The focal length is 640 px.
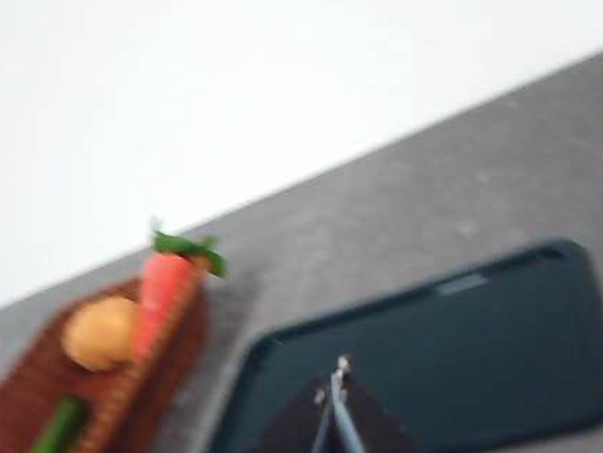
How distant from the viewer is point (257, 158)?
82.5 centimetres

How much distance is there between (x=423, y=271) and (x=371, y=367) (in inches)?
4.15

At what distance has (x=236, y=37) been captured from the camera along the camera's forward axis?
0.754 m

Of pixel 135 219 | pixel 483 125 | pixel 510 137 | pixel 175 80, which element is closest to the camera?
pixel 510 137

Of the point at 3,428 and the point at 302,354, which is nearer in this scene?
the point at 302,354

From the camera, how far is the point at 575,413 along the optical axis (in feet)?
0.989

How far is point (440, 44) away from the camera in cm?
71.5

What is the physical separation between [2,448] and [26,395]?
5.3 centimetres

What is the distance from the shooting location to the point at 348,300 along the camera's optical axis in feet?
1.698

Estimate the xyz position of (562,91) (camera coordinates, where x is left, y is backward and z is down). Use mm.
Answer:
(-267, -655, -138)

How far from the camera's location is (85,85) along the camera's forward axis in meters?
0.820

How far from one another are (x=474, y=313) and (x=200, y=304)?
0.256 metres

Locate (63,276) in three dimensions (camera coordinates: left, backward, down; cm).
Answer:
(35.5, -97.3, 7.5)

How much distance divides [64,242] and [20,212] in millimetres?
70

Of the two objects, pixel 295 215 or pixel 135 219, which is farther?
pixel 135 219

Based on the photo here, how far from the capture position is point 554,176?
51.9 cm

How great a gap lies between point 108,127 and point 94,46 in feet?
0.328

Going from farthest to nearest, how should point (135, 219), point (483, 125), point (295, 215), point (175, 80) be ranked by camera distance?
point (135, 219) → point (175, 80) → point (295, 215) → point (483, 125)

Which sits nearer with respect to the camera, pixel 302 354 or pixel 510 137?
pixel 302 354

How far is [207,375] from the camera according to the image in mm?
529

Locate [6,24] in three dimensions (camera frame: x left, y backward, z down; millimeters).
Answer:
(351, -801, -239)

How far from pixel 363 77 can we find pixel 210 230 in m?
0.280

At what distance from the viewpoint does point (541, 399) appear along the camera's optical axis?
0.323 m
